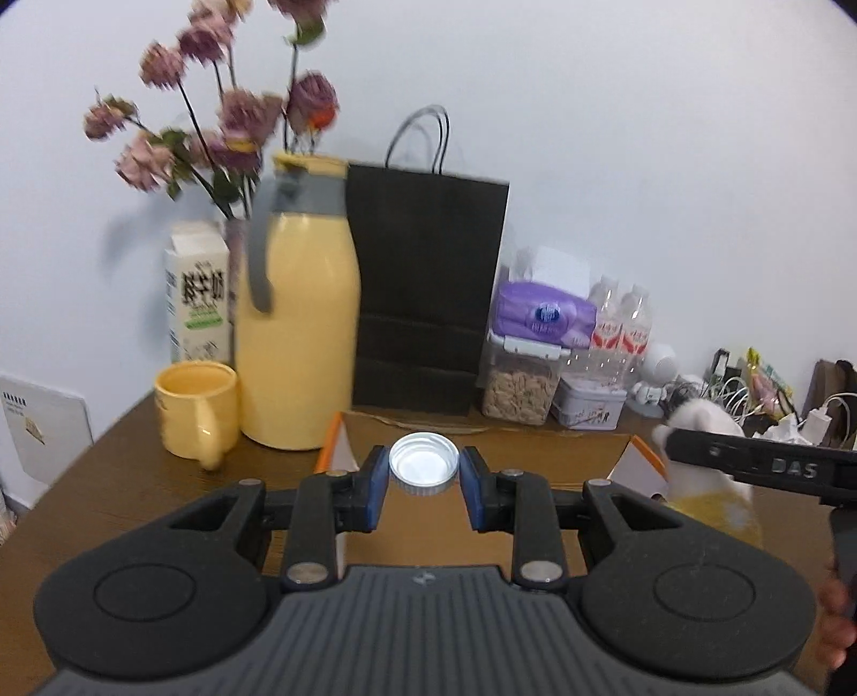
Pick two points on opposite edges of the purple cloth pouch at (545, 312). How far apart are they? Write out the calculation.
Real span ≈ 7.6 cm
Edges: (540, 341), (550, 286)
Span in pixels = √((550 − 540)² + (341 − 286)²) = 56 px
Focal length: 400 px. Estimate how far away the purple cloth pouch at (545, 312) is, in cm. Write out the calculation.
Distance = focal length × real span ÷ span in pixels = 400 × 7.6 ÷ 56 = 54.3 cm
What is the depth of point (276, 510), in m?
0.093
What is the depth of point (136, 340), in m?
0.620
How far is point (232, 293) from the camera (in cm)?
48.1
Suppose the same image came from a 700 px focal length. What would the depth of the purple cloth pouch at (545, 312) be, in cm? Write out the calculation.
Distance = focal length × real span ÷ span in pixels = 700 × 7.6 ÷ 56 = 95.0 cm
